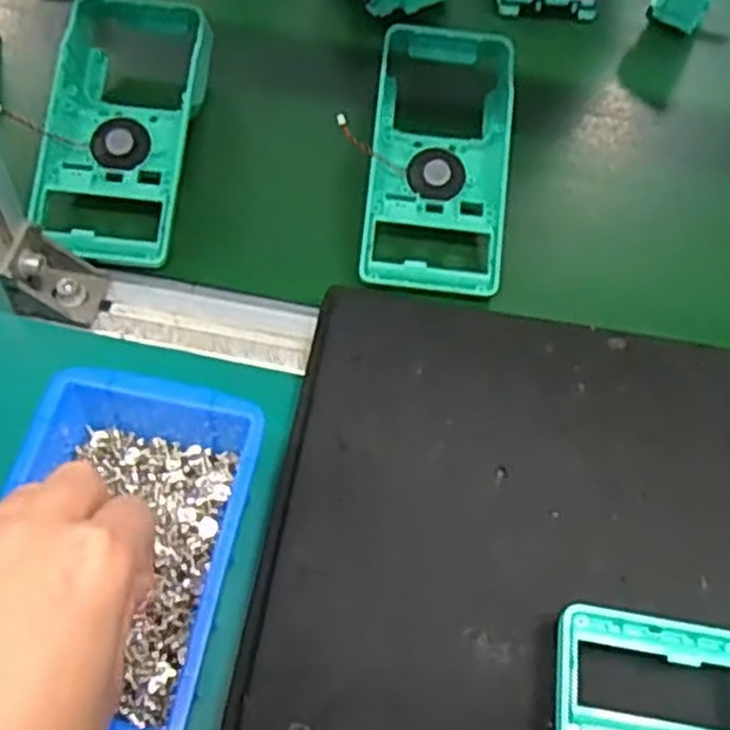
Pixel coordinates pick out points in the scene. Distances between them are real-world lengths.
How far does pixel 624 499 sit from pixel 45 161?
1.193 feet

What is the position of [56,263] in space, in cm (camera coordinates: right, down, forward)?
(-16.9, -5.6, 44.2)

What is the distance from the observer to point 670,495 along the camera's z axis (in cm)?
38.2

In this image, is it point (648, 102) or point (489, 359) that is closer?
point (489, 359)

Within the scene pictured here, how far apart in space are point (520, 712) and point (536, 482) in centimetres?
10.1

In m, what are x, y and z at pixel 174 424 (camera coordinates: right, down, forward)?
(-0.093, 0.029, 0.390)

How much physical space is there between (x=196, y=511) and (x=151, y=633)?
57mm

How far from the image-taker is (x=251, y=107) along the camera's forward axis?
0.539m

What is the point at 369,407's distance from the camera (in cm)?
38.8

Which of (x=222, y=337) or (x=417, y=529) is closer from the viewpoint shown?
(x=417, y=529)

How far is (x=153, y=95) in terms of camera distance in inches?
20.61

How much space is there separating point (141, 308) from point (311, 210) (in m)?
0.126

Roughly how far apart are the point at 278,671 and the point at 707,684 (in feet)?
0.574

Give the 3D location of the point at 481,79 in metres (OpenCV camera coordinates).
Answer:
(0.077, -0.190, 0.543)

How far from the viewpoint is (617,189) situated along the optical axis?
572 mm

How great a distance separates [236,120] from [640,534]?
0.356 meters

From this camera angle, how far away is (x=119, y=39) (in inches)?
21.85

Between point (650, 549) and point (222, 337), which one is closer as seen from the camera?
point (650, 549)

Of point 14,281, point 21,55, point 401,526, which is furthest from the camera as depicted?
point 21,55

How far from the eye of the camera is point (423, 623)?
344mm

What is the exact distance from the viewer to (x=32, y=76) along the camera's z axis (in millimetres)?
557

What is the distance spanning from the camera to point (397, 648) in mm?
338

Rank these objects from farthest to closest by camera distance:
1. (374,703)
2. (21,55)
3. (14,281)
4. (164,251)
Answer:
(21,55), (164,251), (14,281), (374,703)
